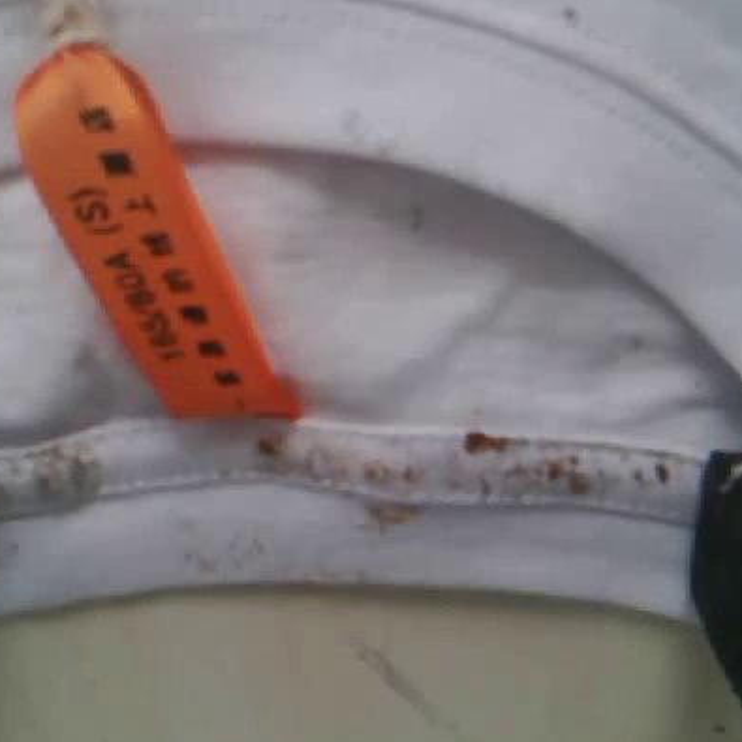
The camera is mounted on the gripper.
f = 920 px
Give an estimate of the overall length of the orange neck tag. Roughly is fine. In the real world, the longest dimension of the orange neck tag is about 44 mm.
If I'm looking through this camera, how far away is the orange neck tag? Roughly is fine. From where the picture was taken, the orange neck tag is about 94 mm away.
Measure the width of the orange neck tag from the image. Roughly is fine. The orange neck tag is approximately 13 mm in width.
